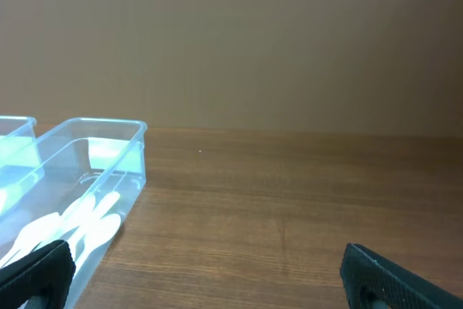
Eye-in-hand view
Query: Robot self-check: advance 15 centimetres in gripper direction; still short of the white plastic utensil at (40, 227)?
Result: yep
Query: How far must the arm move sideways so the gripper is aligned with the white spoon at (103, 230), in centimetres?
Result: left: 13.2 centimetres
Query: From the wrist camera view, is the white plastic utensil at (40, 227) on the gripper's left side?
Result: yep
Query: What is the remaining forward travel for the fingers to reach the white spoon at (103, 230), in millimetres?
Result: 206 millimetres
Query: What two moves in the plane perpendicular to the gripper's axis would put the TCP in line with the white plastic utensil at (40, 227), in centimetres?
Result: left: 21.0 centimetres, down: 15.8 centimetres
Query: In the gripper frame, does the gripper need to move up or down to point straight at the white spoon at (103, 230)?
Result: down
